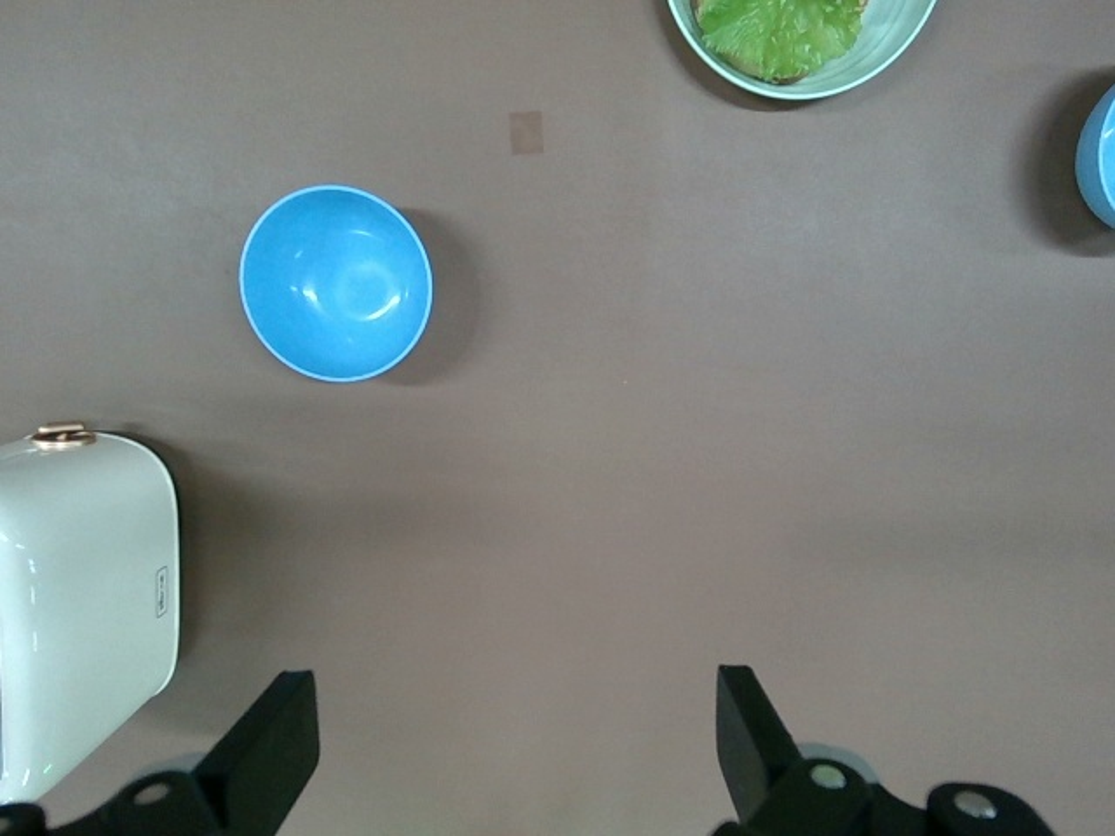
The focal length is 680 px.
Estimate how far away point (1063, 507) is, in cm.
55.6
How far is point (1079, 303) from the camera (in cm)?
52.2
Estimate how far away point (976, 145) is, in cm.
50.0
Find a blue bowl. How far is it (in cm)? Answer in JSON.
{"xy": [335, 265], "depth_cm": 50.3}
